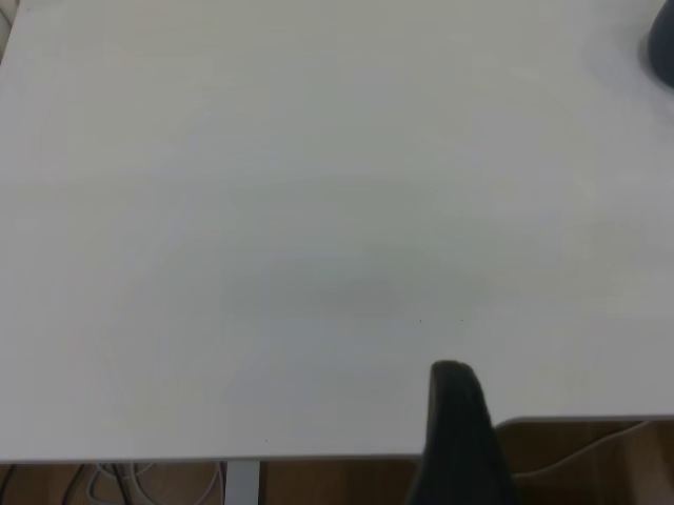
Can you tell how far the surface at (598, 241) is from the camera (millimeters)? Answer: Somewhere near 518 millimeters.
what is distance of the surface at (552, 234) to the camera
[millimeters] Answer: 522 millimeters from the camera.
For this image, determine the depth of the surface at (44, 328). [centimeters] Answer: I'd estimate 50.0 centimeters.
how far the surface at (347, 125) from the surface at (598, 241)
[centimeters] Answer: It's about 23.3 centimeters.
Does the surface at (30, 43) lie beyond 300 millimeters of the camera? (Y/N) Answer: Y
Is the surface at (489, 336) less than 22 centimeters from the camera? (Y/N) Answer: N
